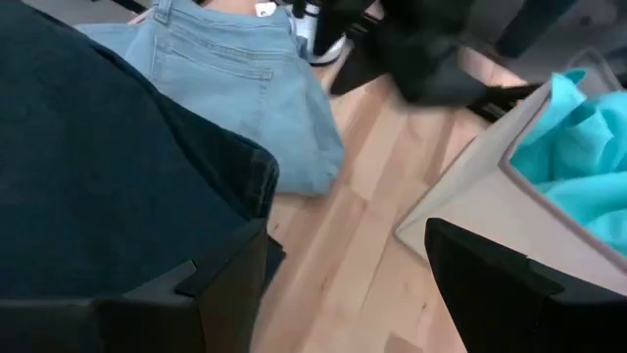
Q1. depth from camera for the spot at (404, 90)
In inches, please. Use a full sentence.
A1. Seen from the camera, the spot at (404, 90) lies at a depth of 6.5in.

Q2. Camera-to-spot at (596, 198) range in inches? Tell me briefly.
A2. The depth of the spot at (596, 198) is 12.3in.

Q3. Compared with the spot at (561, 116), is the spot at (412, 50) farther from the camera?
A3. no

